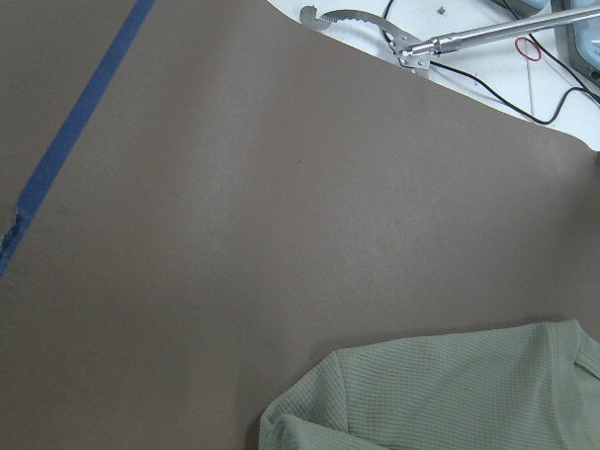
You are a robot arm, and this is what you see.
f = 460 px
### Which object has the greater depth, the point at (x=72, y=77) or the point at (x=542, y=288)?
the point at (x=542, y=288)

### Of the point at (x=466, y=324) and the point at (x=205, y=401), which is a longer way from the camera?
the point at (x=466, y=324)

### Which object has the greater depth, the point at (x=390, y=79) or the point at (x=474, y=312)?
the point at (x=390, y=79)

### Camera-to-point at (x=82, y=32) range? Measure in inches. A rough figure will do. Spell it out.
eleven inches

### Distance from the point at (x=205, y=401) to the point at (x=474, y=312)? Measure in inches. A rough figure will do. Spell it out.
six inches

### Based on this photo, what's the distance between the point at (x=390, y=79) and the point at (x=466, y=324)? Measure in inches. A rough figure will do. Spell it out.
seven inches

